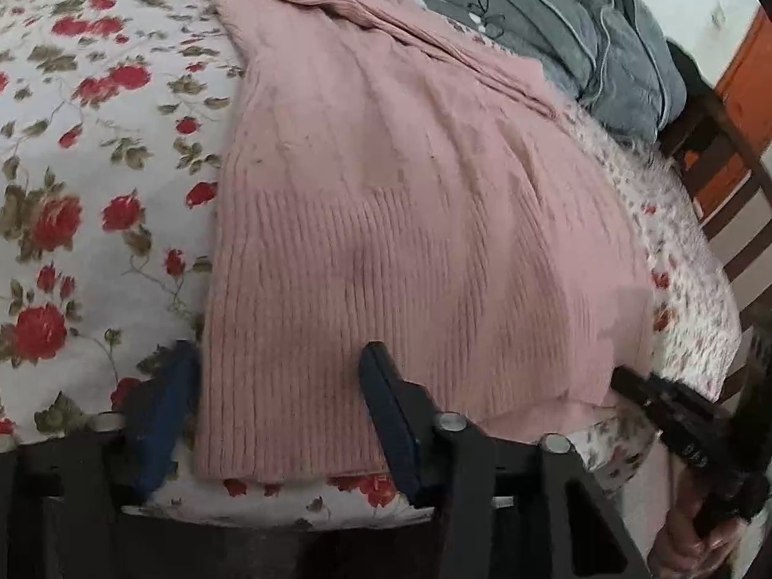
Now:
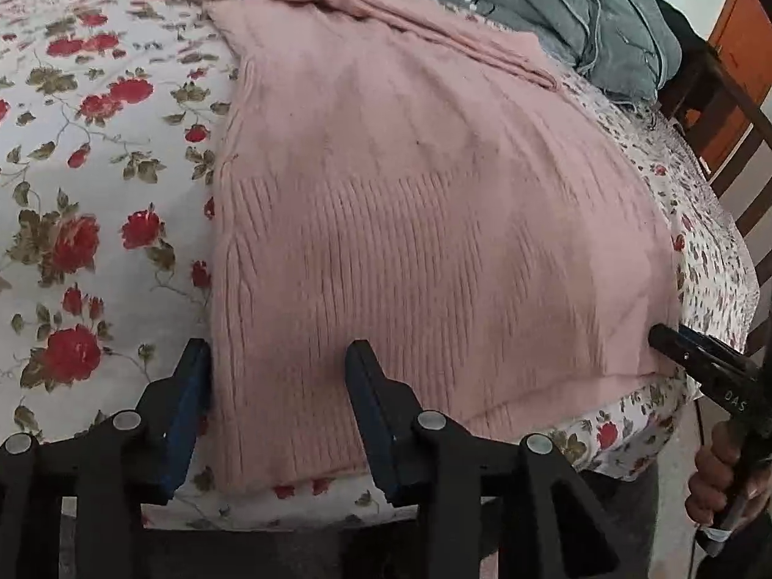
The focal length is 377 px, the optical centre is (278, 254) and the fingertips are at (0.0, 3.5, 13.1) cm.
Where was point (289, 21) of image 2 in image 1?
[296, 24]
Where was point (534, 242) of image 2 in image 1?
[525, 267]
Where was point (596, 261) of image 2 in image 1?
[580, 292]
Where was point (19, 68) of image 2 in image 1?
[23, 43]
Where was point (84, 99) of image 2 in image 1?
[82, 80]
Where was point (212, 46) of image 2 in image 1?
[215, 41]
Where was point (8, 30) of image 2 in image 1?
[18, 4]
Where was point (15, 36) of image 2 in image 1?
[23, 11]
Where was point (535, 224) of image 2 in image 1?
[526, 250]
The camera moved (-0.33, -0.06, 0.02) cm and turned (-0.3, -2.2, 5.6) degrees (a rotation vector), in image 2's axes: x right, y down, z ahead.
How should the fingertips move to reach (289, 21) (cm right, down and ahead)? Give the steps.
Same point in image 1: (296, 24)
Lens distortion: too large to triangulate
Depth ≈ 20.4 cm
Right of the camera ≈ 0.7 cm
Down from the camera ≈ -14.7 cm
From the fingertips = (right, down, depth) - fingertips = (0.7, -14.7, 20.4) - (0.0, 3.5, 13.1) = (0.7, -18.2, 7.3) cm
Between the fingers? no
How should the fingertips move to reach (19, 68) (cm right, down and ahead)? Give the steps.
Same point in image 1: (23, 43)
Lens distortion: too large to triangulate
Depth ≈ 14.3 cm
Right of the camera ≈ -13.5 cm
Down from the camera ≈ -9.7 cm
From the fingertips = (right, down, depth) - fingertips = (-13.5, -9.7, 14.3) - (0.0, 3.5, 13.1) = (-13.5, -13.2, 1.2) cm
Between the fingers? no
